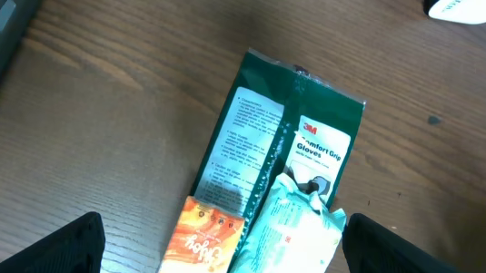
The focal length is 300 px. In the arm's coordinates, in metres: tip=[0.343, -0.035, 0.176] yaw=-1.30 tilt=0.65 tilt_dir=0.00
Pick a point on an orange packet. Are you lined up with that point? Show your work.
Orange packet: pixel (200, 250)
Going straight down, the gripper lands at: (181, 194)
Error right in the picture: about 0.013 m
Error up in the picture: about -0.042 m
Picture right, in the arm's axes = (cos(yaw), sin(yaw)) = (cos(-1.30), sin(-1.30)) = (0.267, -0.964)
Picture up, in the arm's axes = (-sin(yaw), cos(yaw)) = (0.964, 0.267)
Move = error right * picture right + error up * picture up = 0.013 * (0.267, -0.964) + (-0.042) * (0.964, 0.267) = (-0.037, -0.024) m
Goal = tip + move = (0.343, -0.035) + (-0.037, -0.024) = (0.306, -0.059) m
Distance to move = sqrt((-0.037)^2 + (-0.024)^2) = 0.044 m
Lined up (within 0.02 m)? 0.044 >= 0.02, so no
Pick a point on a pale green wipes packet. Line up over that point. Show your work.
Pale green wipes packet: pixel (293, 239)
Going straight down, the gripper lands at: (181, 194)
Error right in the picture: about 0.093 m
Error up in the picture: about -0.036 m
Picture right, in the arm's axes = (cos(yaw), sin(yaw)) = (cos(-1.30), sin(-1.30)) = (0.267, -0.964)
Picture up, in the arm's axes = (-sin(yaw), cos(yaw)) = (0.964, 0.267)
Move = error right * picture right + error up * picture up = 0.093 * (0.267, -0.964) + (-0.036) * (0.964, 0.267) = (-0.010, -0.099) m
Goal = tip + move = (0.343, -0.035) + (-0.010, -0.099) = (0.333, -0.134) m
Distance to move = sqrt((-0.010)^2 + (-0.099)^2) = 0.100 m
Lined up already (within 0.02 m)? 0.100 >= 0.02, so no
